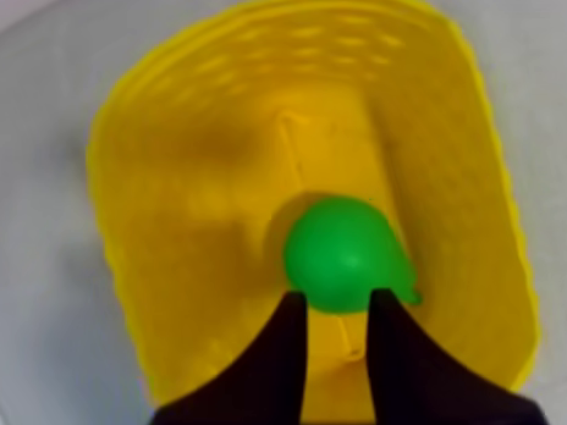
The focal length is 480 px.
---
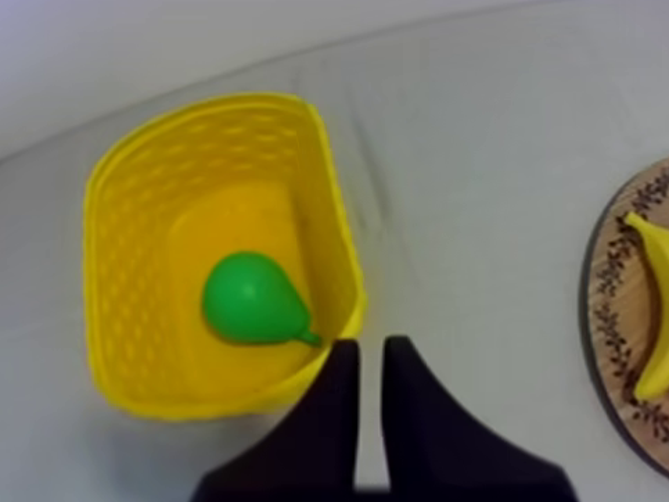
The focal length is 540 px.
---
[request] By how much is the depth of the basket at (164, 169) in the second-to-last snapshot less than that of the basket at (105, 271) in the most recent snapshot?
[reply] 122 millimeters.
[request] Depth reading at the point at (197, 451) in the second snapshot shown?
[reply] Roughly 417 millimeters.
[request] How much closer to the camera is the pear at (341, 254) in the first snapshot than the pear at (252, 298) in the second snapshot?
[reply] 126 millimeters.
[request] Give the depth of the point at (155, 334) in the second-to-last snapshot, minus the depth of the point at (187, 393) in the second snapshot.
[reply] -189 millimeters.
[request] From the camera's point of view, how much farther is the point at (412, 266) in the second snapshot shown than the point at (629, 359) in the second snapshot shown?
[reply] Roughly 75 millimeters.
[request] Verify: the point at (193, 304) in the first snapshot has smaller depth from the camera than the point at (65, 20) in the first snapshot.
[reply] Yes.
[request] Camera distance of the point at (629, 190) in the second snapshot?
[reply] Roughly 421 millimeters.
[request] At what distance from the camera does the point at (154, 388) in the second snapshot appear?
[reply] Roughly 377 millimeters.
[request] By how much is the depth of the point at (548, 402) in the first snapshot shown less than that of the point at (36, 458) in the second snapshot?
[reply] 150 millimeters.
